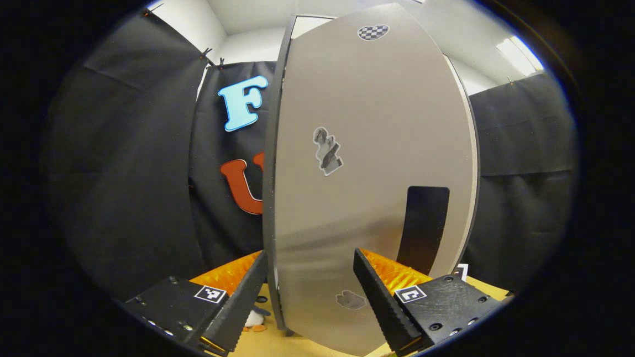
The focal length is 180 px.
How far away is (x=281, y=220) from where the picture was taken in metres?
0.271

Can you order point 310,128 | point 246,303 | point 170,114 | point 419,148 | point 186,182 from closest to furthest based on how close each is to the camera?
point 246,303 < point 419,148 < point 310,128 < point 170,114 < point 186,182

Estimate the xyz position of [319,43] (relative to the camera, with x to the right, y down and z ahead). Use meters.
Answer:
(0.005, -0.283, 0.241)

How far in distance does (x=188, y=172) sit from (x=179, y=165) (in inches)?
2.81

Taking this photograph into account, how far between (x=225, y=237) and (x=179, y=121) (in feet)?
2.313

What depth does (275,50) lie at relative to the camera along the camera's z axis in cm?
83.8

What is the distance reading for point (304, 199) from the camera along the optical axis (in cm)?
25.5

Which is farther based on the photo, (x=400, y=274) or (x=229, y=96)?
(x=229, y=96)

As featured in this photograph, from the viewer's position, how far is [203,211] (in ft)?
2.546

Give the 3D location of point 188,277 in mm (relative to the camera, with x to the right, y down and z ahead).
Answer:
(-626, 552, 563)

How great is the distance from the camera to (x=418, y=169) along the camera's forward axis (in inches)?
7.51

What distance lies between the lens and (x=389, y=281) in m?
0.088

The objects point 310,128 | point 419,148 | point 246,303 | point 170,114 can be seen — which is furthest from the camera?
point 170,114

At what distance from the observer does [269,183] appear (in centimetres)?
27.5

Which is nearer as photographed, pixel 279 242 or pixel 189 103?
pixel 279 242

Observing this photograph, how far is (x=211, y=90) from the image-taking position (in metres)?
0.744

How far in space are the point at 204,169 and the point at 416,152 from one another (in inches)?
35.14

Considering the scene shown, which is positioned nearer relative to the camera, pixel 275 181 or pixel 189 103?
pixel 275 181

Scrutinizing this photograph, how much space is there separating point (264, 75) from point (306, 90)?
30.61 inches

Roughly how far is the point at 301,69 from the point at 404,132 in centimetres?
20.9

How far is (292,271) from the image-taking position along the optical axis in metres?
0.269

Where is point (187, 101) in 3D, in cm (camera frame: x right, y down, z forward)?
(-63.2, -42.0, 61.3)

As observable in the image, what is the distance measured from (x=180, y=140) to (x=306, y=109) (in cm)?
71.6
